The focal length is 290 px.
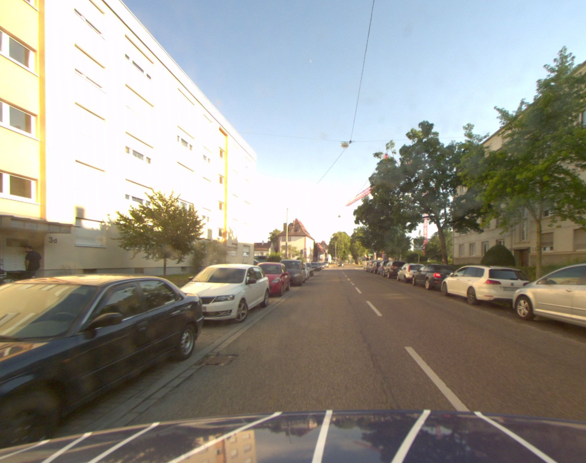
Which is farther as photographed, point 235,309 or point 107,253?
point 107,253

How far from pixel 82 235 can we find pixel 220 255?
10.7 m

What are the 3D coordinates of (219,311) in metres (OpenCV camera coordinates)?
(-1.62, 1.84, 6.68)

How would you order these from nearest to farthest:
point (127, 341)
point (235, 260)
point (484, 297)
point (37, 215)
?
point (127, 341), point (484, 297), point (37, 215), point (235, 260)

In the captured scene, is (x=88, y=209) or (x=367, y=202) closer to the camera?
(x=88, y=209)

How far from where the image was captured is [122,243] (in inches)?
715

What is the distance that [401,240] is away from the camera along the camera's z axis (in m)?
41.9

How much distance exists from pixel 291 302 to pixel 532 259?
24826mm

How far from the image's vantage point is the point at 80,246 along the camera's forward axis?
15.8m

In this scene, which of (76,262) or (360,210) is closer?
(76,262)

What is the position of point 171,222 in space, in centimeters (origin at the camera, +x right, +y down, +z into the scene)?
(-599, -38, 1582)

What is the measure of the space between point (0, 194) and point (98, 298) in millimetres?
15677

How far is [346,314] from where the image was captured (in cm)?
827

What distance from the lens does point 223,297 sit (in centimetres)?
701

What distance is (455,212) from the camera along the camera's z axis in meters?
22.2

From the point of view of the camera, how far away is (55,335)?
385 cm

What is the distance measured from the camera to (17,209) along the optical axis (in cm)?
1351

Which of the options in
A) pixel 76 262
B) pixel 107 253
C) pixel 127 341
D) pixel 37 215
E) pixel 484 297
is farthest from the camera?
pixel 107 253

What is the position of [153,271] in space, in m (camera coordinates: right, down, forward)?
(-9.16, 2.80, 20.61)

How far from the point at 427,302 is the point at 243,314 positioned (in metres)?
6.54

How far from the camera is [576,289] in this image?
5327 mm

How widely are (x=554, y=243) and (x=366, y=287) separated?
18.4m

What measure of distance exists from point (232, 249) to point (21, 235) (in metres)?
18.2
